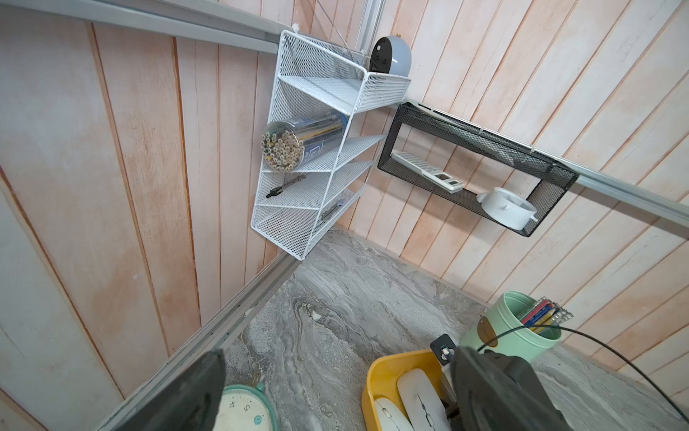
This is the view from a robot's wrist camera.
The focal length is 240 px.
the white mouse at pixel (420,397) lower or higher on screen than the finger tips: Lower.
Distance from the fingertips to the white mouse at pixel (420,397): 385 mm.
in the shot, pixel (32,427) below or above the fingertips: Below.
